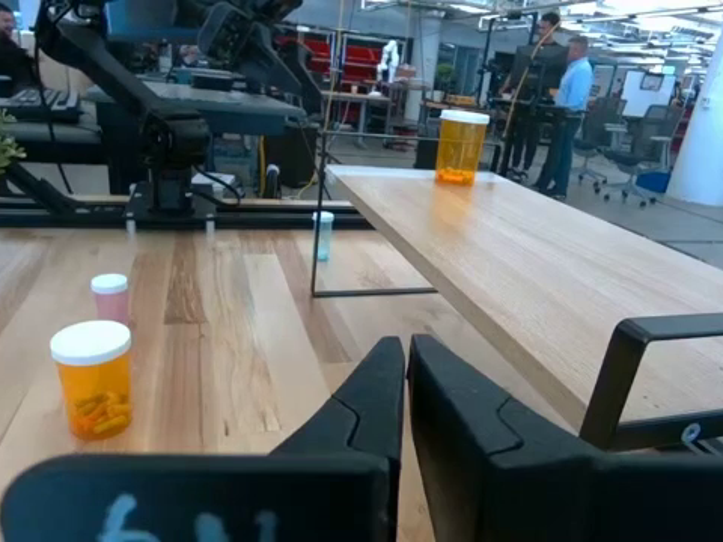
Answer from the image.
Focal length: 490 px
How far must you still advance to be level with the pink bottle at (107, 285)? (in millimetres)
267
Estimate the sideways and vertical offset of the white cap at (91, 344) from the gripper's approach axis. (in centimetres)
17.5 left / 9.0 down
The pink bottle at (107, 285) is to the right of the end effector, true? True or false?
false
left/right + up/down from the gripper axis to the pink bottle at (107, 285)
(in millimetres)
212 left / 90 down
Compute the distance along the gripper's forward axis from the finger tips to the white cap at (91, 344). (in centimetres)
16.9
